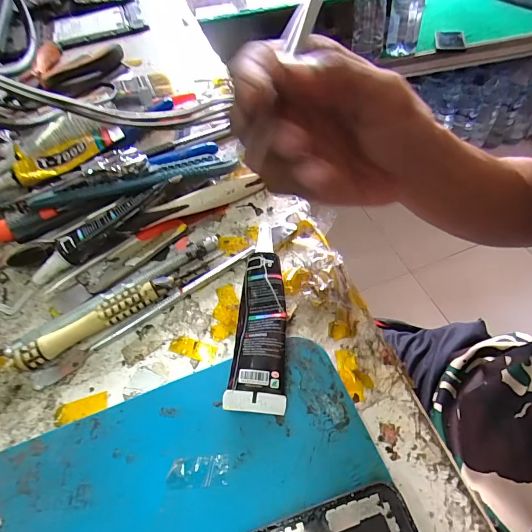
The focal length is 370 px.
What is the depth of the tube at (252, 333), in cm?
19.9
